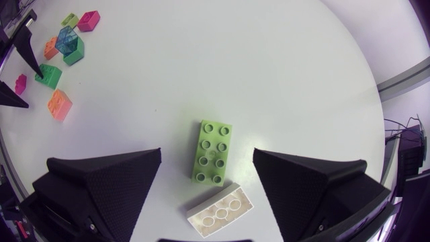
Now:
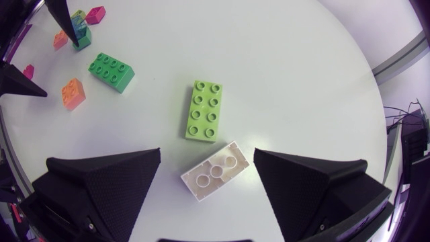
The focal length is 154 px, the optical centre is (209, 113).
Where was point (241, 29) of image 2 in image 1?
[254, 49]
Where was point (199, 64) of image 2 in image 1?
[206, 94]
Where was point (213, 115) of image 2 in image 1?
[221, 161]
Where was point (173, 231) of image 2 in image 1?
out of view
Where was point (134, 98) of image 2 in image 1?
[135, 132]
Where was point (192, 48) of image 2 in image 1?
[199, 72]
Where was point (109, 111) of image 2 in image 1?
[108, 144]
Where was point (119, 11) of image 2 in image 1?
[116, 16]
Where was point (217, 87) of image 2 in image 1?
[226, 130]
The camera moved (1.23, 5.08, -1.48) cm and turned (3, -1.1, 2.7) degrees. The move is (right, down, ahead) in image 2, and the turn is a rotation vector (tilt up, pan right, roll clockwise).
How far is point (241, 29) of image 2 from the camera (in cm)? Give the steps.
Match in image 1: (254, 49)
Lens distortion: too large to triangulate
Depth ≈ 22.0 cm
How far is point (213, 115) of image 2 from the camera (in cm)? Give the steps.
Match in image 1: (221, 161)
Lens distortion: small
With the camera's turn undone = (221, 161) rotated by (-3, 1.1, -2.7) degrees = (227, 169)
Shift in y = 169 − 115 = 54 px
Pixels from centre = 169 − 113 = 56 px
Depth = (focal length × move down − pixels from centre × move ahead) ÷ shift = (154 × 5.08 − 56 × (-1.48)) ÷ 54 = (782.32 − (-82.88)) ÷ 54 = 865.2 ÷ 54 = 16.0 cm
